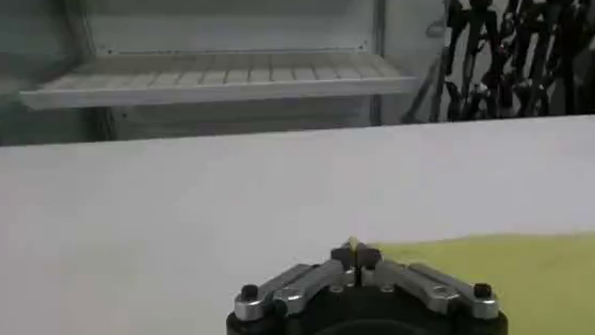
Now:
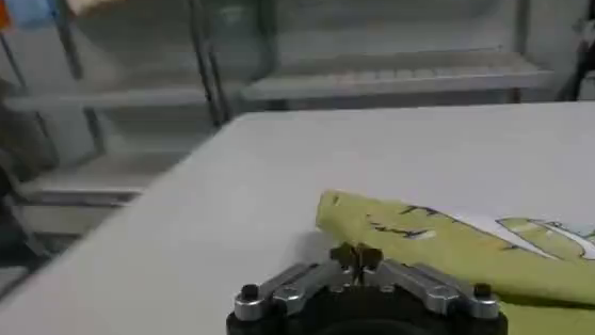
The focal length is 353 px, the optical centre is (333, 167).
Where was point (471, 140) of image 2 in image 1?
[353, 189]
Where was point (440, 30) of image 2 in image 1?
[298, 26]
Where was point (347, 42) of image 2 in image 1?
[186, 32]
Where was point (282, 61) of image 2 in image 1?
[94, 50]
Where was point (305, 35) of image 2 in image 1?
[128, 20]
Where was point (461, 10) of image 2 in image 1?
[318, 5]
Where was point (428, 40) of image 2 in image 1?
[284, 36]
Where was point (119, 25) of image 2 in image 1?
out of view
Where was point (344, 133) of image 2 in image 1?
[158, 186]
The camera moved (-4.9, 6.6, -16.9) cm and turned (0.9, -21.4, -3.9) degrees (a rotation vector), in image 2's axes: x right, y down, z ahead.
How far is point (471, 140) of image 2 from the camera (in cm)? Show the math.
Same point in image 1: (353, 189)
Lens distortion: small
With the camera's turn undone = (353, 189) rotated by (-0.9, 21.4, 3.9) degrees = (493, 203)
Shift in y = 203 − 140 = 63 px
Pixels from centre = 203 − 167 = 36 px
Depth = (focal length × move down − pixels from centre × move ahead) / shift = (353 × 6.6 − 36 × (-16.9)) / 63 = (2329.8 − (-608.4)) / 63 = 2938.2 / 63 = 46.6 cm
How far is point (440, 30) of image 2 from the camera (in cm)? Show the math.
Same point in image 1: (298, 26)
Lens distortion: small
With the camera's turn undone = (298, 26) rotated by (-0.9, 21.4, 3.9) degrees = (442, 30)
Shift in x = 442 − 440 = 2 px, too small to triangulate
Depth by eye ≈ 127.7 cm
